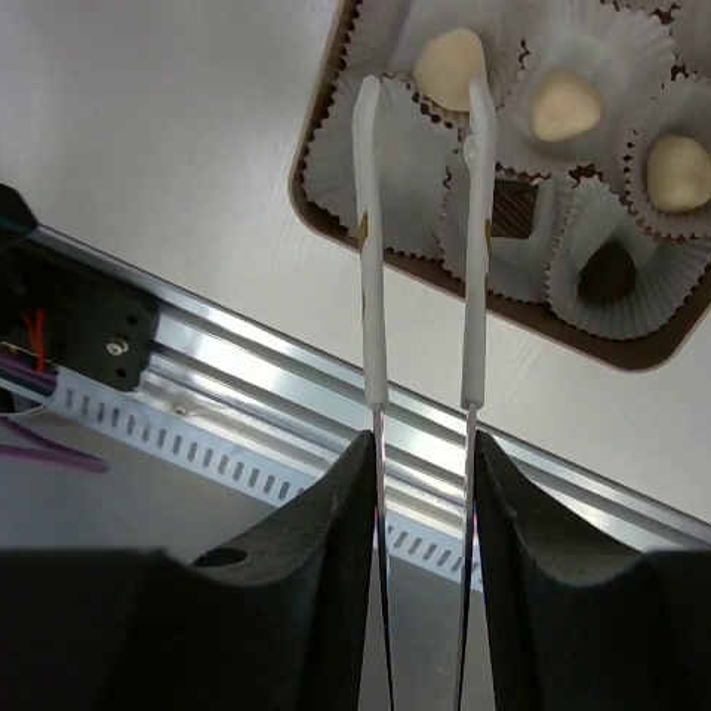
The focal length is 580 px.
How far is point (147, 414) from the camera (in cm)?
38.0
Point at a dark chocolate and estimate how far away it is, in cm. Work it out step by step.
Pixel: (609, 274)
Opposite edges: (586, 299), (629, 256)
Apparent size = √((629 - 586)² + (299 - 256)²) = 61 px
True size ≈ 2.8 cm
Distance = focal length × true size / apparent size = 580 × 2.8 / 61 = 26.6 cm
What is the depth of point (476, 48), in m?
0.238
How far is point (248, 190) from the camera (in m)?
0.303
